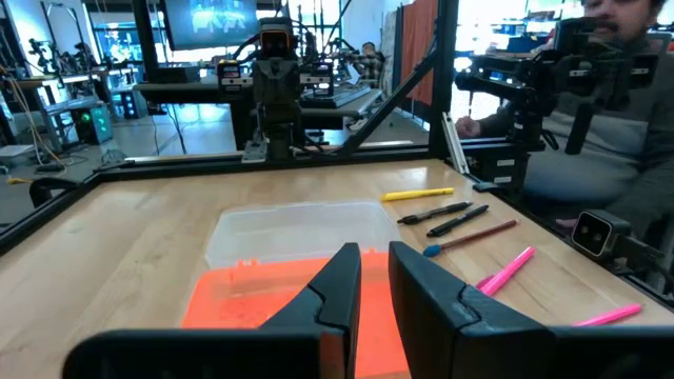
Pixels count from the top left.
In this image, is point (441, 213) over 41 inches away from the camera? no
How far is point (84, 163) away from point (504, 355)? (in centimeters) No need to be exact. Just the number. 417
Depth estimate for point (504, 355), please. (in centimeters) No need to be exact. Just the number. 4
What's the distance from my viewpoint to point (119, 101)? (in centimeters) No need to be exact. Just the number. 410
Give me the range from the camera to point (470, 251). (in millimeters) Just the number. 438
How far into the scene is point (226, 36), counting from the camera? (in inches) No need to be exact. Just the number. 53
